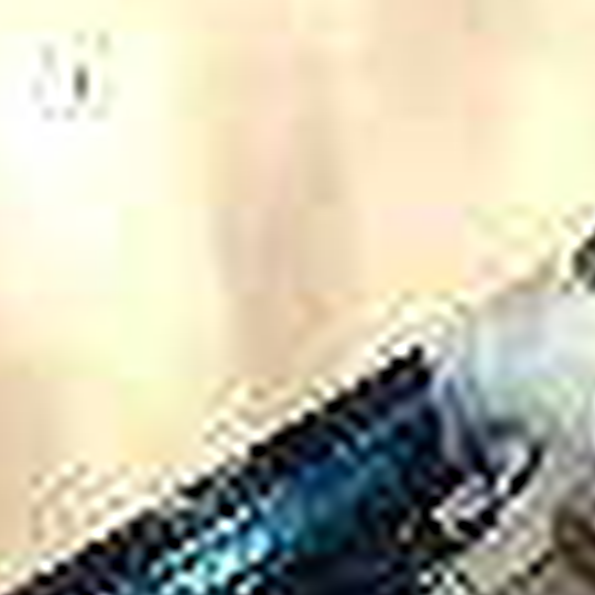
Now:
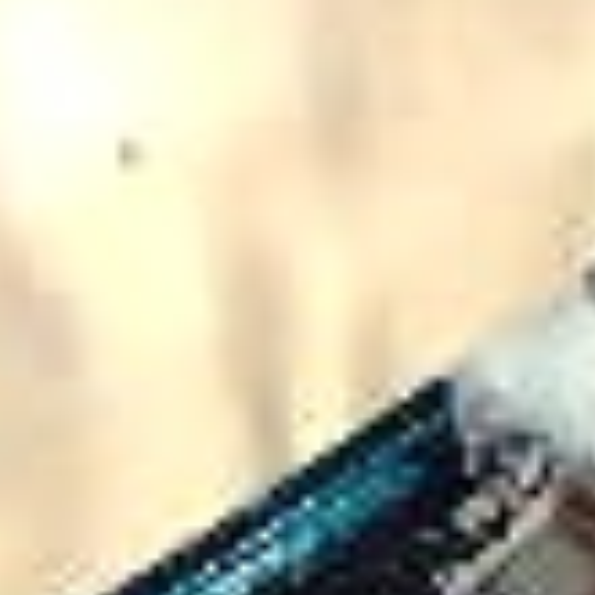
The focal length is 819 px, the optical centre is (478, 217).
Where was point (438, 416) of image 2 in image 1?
[416, 399]
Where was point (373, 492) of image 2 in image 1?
[347, 481]
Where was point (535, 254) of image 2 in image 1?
[514, 246]
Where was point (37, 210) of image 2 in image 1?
[0, 173]
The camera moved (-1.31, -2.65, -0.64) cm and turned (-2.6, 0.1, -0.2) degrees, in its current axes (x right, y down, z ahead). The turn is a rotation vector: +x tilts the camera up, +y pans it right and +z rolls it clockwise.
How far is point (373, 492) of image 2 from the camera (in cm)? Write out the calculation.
In image 1: (347, 481)
Lens distortion: too large to triangulate
Depth ≈ 49.3 cm
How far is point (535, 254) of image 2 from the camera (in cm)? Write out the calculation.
In image 1: (514, 246)
Lens distortion: small
With the camera's turn undone = (514, 246) rotated by (2.6, -0.1, 0.2) degrees = (513, 209)
Disparity in y = 209 − 254 = -45 px
Pixels from centre = 209 − 217 = -8 px
Depth = (focal length × move down − pixels from centre × move ahead) / disparity = (819 × (-2.65) − (-8) × (-0.64)) / (-45) = (-2170.35 − 5.12) / (-45) = -2175.47 / (-45) = 48.3 cm
